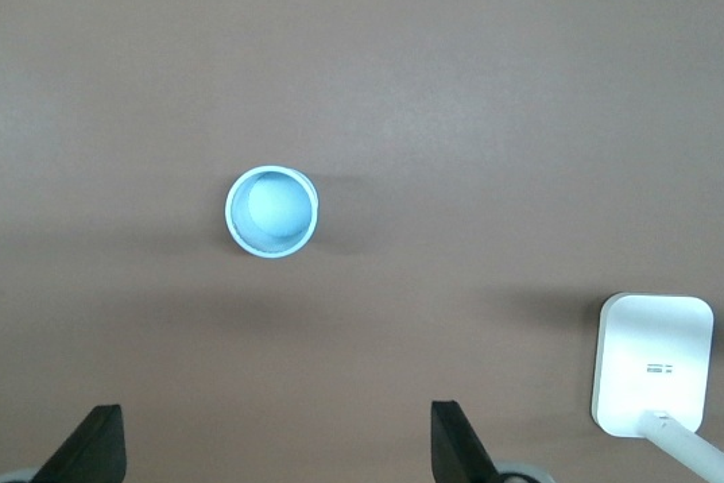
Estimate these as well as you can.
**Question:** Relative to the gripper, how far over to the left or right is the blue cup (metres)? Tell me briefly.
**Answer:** 0.031 metres left, more or less.

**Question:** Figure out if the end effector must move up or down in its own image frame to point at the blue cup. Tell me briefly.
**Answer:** The gripper should go up.

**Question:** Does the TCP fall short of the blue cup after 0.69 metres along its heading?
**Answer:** Nope

